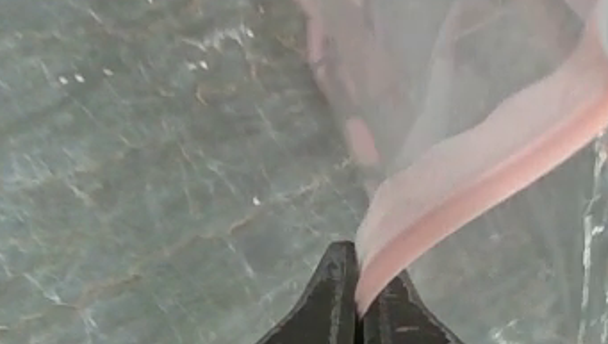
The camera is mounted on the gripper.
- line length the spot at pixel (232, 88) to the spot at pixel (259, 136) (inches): 1.1
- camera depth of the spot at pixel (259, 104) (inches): 15.9
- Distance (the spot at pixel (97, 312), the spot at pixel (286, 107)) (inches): 5.4
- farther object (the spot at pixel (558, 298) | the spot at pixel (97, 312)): spot at pixel (558, 298)
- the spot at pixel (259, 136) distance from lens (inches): 15.8
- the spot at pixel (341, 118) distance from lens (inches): 16.4
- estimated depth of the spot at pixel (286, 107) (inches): 16.1
